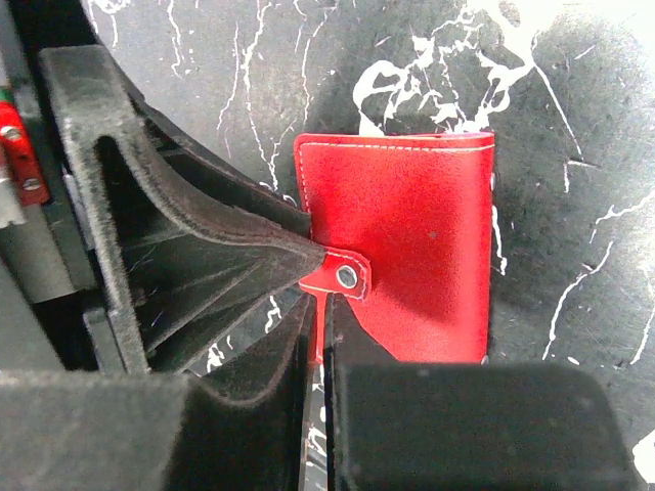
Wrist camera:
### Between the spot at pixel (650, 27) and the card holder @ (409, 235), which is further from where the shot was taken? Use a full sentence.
Ranking the card holder @ (409, 235) and the spot at pixel (650, 27) by depth, the farther comes out as the card holder @ (409, 235).

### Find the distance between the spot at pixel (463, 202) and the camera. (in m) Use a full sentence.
From the lens, the spot at pixel (463, 202) is about 0.147 metres away.

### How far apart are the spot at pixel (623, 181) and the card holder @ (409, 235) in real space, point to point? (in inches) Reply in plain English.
Straight-line distance, the spot at pixel (623, 181) to the card holder @ (409, 235): 2.8 inches.

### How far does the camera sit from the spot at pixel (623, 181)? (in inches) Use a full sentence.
Measured from the camera, the spot at pixel (623, 181) is 5.3 inches away.

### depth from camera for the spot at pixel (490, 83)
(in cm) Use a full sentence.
The range from the camera to the spot at pixel (490, 83) is 14.4 centimetres.

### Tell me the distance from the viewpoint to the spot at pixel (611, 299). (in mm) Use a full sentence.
Relative to the camera, the spot at pixel (611, 299) sits at a depth of 150 millimetres.

